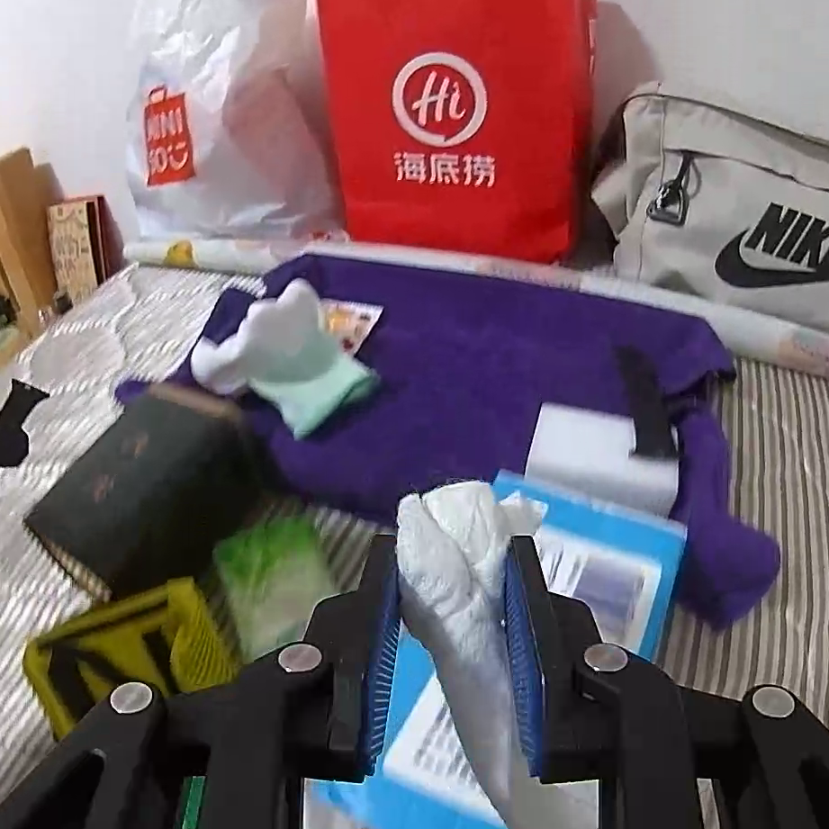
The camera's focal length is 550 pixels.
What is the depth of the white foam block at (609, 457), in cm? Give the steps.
True span ~ 7.9 cm
Opposite edges: (534, 435), (678, 478)
Apparent span = sqrt((678 - 534)**2 + (478 - 435)**2) = 150 px
Depth = focal length * true span / apparent span = 550 * 7.9 / 150 = 29.0 cm
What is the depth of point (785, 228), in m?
0.354
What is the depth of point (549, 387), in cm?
36.6
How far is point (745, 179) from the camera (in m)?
0.359
